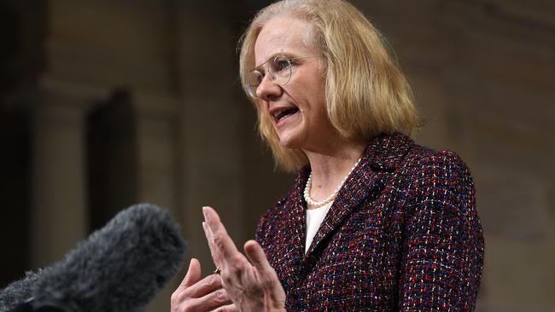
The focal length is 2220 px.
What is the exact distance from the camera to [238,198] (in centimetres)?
1883

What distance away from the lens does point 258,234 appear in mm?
6257

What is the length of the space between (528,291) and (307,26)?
40.2 ft

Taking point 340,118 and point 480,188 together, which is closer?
point 340,118

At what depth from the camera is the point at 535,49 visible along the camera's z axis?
19.6 m

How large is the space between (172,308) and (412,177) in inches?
28.8

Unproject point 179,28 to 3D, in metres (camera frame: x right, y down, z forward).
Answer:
(-0.82, -1.07, 18.66)

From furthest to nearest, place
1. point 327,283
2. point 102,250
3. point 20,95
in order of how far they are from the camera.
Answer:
point 20,95
point 327,283
point 102,250

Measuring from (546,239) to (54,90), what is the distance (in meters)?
4.54

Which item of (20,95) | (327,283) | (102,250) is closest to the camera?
(102,250)

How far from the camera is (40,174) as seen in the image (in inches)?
685

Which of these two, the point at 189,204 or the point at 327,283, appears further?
the point at 189,204

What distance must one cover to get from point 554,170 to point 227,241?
1540 centimetres

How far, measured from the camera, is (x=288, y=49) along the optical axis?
19.6 ft

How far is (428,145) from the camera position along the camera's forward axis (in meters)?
15.9

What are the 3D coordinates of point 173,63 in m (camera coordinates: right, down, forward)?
(-0.87, -0.78, 18.75)

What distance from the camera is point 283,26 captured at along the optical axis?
607cm

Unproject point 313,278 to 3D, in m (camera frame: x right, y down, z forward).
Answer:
(0.09, 0.30, 5.36)

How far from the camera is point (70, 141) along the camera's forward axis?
17480 mm

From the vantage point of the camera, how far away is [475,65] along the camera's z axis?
18827 millimetres

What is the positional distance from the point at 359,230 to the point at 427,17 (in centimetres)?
1167

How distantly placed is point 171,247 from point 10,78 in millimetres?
14953

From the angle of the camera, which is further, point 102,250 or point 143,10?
point 143,10
